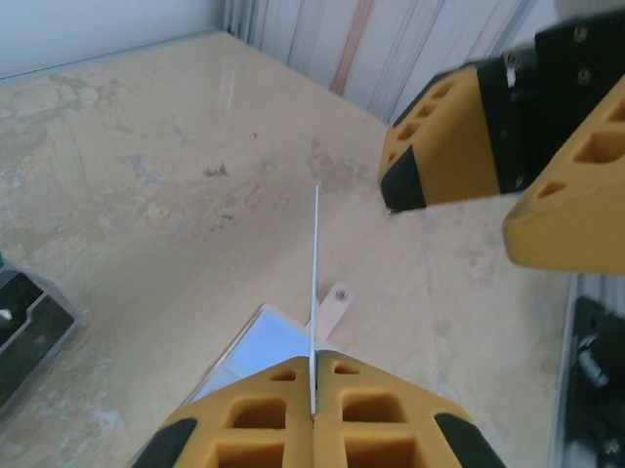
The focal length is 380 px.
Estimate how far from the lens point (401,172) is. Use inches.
5.9 in
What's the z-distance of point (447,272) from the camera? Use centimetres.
44.6 cm
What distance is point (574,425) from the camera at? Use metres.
0.348 m
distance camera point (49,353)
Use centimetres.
27.8 cm
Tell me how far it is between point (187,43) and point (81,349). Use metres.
0.562 m
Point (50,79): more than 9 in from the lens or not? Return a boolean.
True
